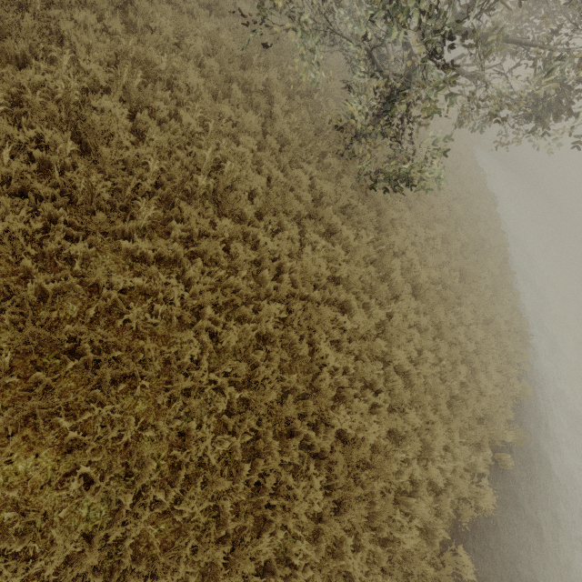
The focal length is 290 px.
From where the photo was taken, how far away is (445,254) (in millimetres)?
12594

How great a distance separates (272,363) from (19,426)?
3.41 m

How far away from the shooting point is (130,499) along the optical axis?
3.49 metres

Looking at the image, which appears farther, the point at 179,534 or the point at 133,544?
the point at 179,534

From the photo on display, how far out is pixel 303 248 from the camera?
7.52m

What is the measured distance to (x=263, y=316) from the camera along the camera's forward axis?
568 centimetres

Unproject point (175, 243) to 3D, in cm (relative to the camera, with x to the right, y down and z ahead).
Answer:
(-204, -85, 517)

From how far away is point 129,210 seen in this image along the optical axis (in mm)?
5289

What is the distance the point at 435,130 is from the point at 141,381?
2522 centimetres

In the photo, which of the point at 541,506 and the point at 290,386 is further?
the point at 541,506

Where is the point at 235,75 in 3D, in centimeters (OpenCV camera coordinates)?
(-163, -630, 849)

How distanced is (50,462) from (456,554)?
8.25 meters

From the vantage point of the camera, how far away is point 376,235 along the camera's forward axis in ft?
32.5

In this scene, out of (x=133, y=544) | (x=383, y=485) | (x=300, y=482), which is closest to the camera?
(x=133, y=544)

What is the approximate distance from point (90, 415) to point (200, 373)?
4.87 feet

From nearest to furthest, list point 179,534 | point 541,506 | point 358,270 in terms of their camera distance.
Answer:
point 179,534
point 358,270
point 541,506

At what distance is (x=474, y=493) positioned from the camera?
7305mm

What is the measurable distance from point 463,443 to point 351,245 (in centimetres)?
650

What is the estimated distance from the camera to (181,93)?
22.6ft

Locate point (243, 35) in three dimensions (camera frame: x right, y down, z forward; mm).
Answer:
(-1589, -8492, 9688)

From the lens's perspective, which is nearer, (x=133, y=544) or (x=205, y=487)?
(x=133, y=544)

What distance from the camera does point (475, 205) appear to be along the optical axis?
18.6 meters
